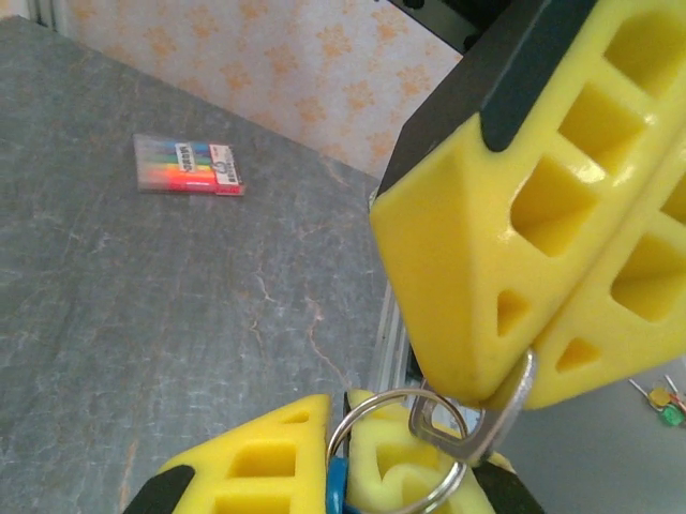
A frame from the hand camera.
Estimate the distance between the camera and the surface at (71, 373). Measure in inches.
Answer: 14.4 in.
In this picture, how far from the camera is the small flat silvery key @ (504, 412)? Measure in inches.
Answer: 2.3 in.
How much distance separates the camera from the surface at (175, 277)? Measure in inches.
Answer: 18.4 in.
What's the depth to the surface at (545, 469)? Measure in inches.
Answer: 18.6 in.
